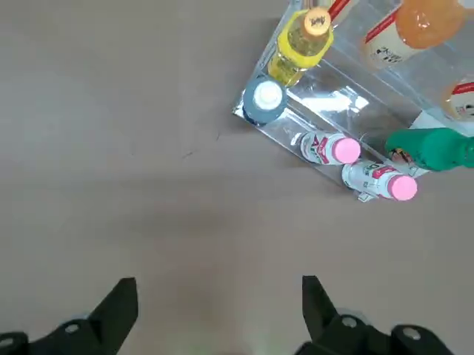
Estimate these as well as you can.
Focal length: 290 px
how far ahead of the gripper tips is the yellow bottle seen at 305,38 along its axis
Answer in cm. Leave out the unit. 18.9
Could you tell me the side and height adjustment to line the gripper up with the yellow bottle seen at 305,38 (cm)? 8.4 right; 19.2 up
